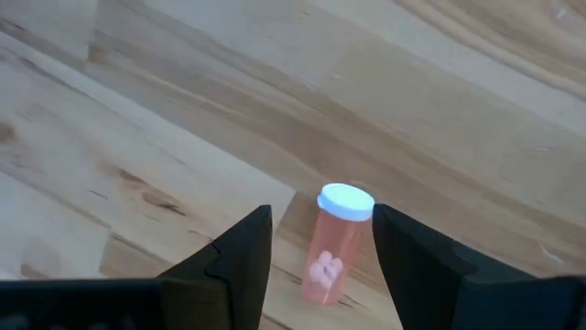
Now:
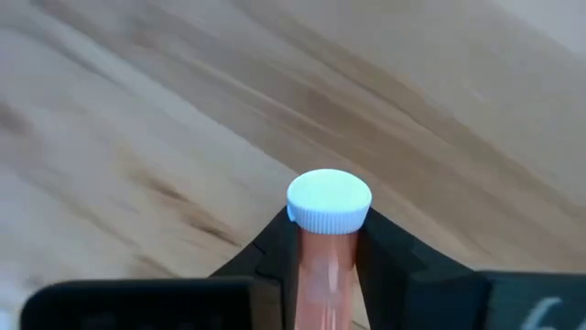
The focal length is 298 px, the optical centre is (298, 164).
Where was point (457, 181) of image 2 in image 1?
[343, 147]
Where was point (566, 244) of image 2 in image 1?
[429, 188]
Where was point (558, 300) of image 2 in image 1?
on the gripper
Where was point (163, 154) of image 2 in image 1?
[129, 148]
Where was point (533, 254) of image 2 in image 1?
[408, 199]
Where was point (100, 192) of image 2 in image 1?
[83, 185]
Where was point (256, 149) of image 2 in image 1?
[197, 138]
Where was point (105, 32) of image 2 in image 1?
[81, 59]
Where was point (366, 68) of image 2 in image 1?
[266, 69]
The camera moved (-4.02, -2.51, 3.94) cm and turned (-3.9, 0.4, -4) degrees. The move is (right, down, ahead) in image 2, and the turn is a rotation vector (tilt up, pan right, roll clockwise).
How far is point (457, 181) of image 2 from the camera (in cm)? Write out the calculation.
Match in image 1: (343, 147)
Lens distortion: small
Corrected for the turn = (343, 147) rotated by (3.9, -0.4, 4) degrees = (343, 130)
Disparity in x = 343 - 457 = -114 px
Pixels from centre = 343 - 298 = 45 px
Depth = (focal length * move right - pixels from centre * move ahead) / disparity = (298 * (-4.02) - 45 * 3.94) / (-114) = (-1197.96 - 177.3) / (-114) = -1375.26 / (-114) = 12.1 cm
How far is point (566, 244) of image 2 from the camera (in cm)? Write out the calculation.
Match in image 1: (429, 188)
Lens distortion: small
Corrected for the turn = (429, 188) rotated by (3.9, -0.4, 4) degrees = (425, 177)
Disparity in x = 425 - 566 = -141 px
Pixels from centre = 425 - 298 = 127 px
Depth = (focal length * move right - pixels from centre * move ahead) / disparity = (298 * (-4.02) - 127 * 3.94) / (-141) = (-1197.96 - 500.38) / (-141) = -1698.34 / (-141) = 12.0 cm
